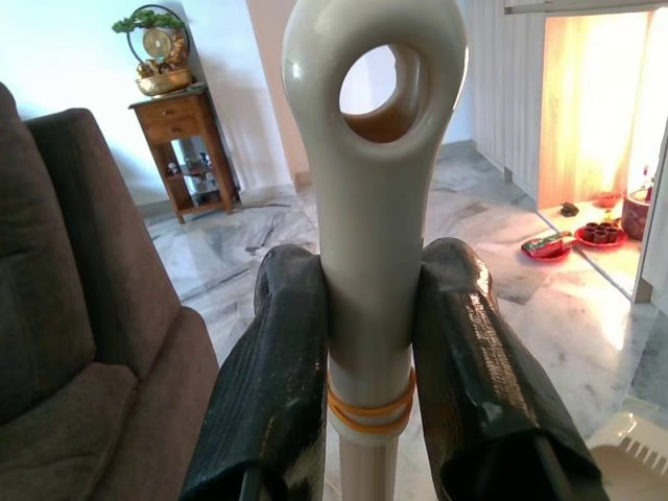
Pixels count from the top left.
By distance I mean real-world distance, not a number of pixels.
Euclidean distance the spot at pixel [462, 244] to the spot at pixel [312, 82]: 5.6 cm
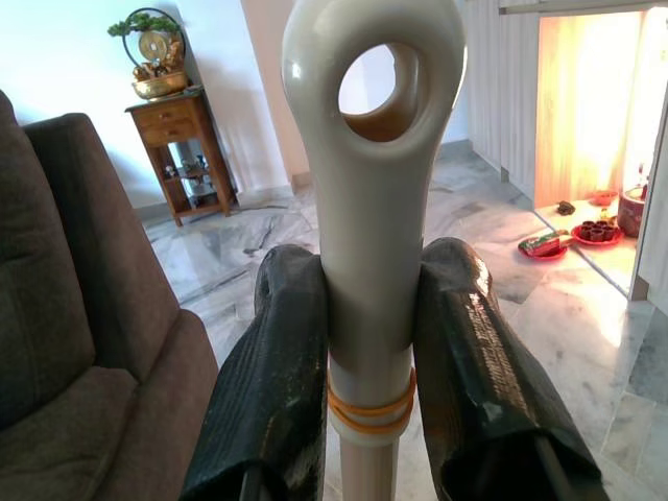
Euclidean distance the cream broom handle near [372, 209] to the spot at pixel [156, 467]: 60.6 cm
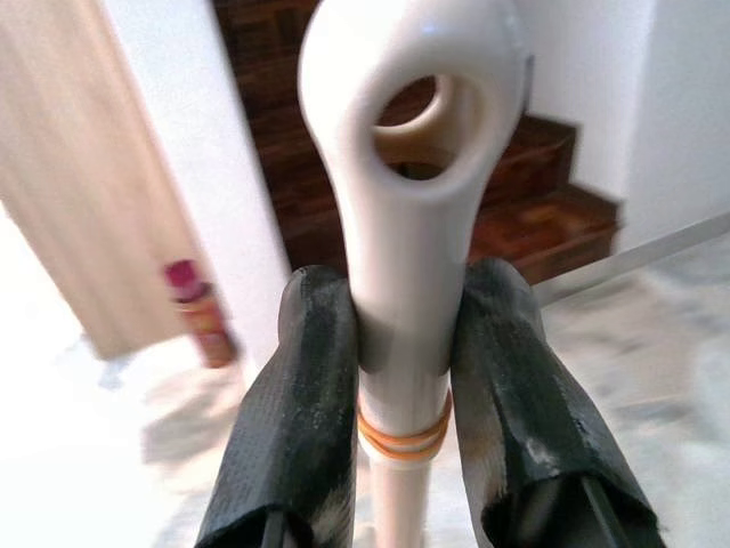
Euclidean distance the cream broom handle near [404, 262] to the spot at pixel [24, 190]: 121.8 cm
